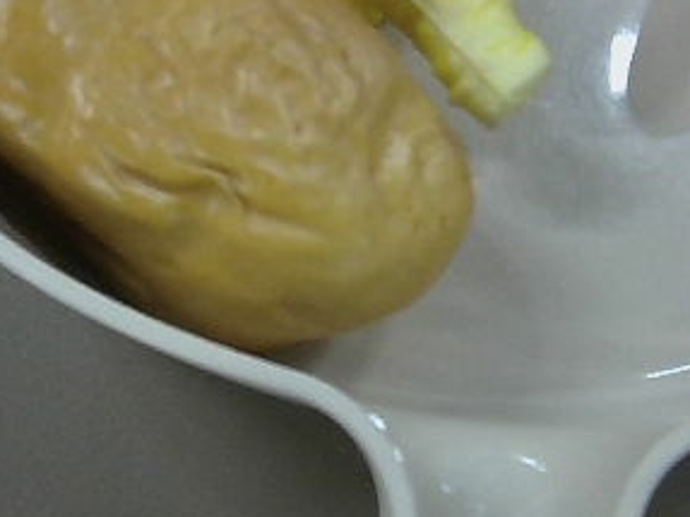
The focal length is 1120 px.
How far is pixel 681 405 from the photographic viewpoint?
7.86 inches

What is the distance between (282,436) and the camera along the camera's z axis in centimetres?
20.3

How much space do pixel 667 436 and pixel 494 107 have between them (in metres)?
0.07

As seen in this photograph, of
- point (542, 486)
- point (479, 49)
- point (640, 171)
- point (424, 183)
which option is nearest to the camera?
point (542, 486)

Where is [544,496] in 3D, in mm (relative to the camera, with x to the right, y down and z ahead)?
(26, 31, 147)

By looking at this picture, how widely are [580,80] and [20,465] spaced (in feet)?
0.42

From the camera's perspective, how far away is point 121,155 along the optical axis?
0.16m

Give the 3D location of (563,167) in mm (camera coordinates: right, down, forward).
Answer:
(42, -17, 218)

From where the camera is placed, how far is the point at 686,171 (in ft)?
0.72

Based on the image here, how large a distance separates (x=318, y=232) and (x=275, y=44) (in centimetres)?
2.8

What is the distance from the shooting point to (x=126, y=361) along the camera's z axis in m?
0.20

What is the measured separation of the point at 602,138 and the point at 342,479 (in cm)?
8.3

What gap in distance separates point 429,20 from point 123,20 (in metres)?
0.06

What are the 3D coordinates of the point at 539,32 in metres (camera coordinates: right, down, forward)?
(0.038, -0.045, 0.225)

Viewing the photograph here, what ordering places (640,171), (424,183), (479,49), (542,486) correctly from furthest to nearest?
(640,171), (479,49), (424,183), (542,486)

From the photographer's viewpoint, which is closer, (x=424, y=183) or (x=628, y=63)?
(x=424, y=183)

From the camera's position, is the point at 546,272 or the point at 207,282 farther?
the point at 546,272

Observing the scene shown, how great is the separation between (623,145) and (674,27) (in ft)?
0.09

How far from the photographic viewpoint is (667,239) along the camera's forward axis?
21.5 cm

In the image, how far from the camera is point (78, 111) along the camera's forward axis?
6.24 inches

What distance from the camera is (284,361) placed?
0.20 metres

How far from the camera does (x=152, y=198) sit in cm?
15.9

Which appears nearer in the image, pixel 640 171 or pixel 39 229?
pixel 39 229
